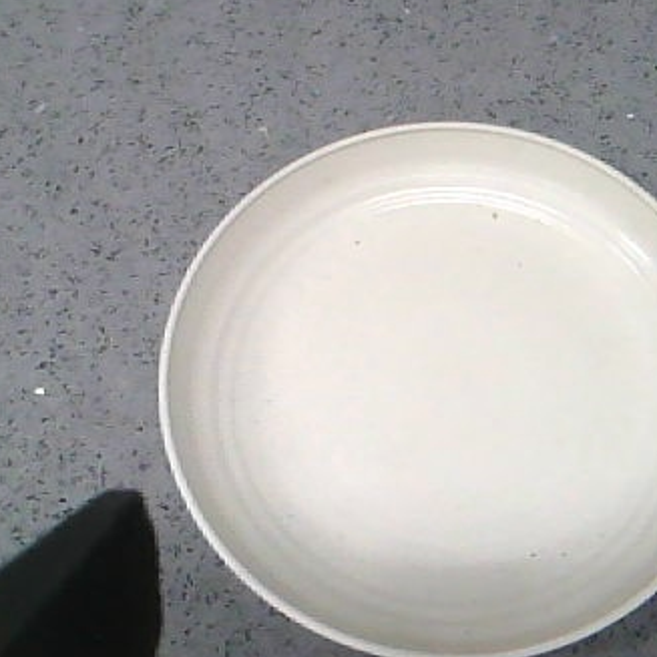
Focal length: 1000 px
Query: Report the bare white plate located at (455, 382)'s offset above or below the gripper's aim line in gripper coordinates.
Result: 84 millimeters down.
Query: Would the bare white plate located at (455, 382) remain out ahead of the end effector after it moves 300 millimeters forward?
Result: No.
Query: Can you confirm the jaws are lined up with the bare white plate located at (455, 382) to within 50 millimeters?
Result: No.
